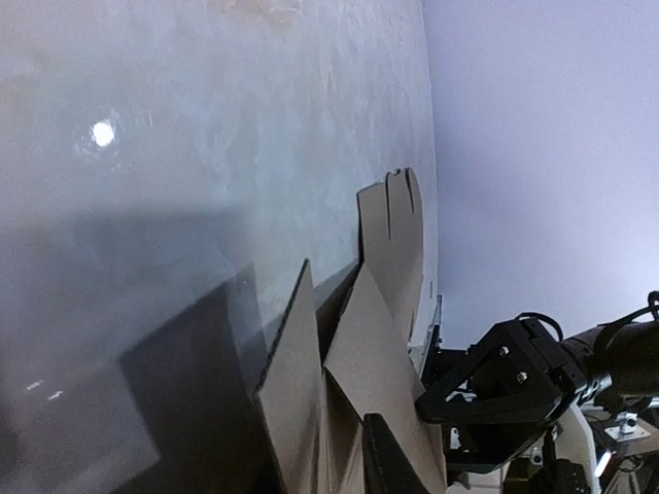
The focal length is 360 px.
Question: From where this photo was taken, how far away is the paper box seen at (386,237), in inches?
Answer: The paper box seen at (386,237) sits about 10.4 inches away.

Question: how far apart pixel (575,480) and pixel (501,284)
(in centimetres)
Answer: It comes to 64.7 centimetres.

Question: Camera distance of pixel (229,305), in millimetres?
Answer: Looks like 97 millimetres.

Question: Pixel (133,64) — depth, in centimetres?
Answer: That's 6.1 centimetres.

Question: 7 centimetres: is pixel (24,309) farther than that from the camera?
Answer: No.

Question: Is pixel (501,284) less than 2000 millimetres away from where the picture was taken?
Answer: Yes.

